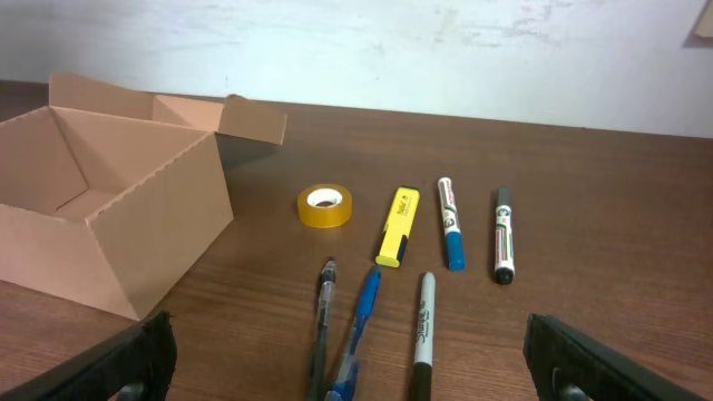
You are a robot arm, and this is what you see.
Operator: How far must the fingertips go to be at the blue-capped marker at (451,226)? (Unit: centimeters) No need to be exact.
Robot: 27 cm
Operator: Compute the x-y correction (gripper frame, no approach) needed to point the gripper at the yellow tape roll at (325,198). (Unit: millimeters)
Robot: left 31 mm, then down 88 mm
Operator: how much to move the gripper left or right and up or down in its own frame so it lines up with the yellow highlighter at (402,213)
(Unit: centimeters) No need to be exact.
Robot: right 5 cm, then down 9 cm
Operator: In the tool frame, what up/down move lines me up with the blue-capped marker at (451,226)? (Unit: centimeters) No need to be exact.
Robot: down 10 cm
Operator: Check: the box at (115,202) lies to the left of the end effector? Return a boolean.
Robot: true
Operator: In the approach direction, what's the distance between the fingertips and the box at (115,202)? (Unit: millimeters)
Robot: 137 mm
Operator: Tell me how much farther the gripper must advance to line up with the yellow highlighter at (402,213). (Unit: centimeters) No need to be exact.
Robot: 26 cm
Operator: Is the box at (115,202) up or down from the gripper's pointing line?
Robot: down
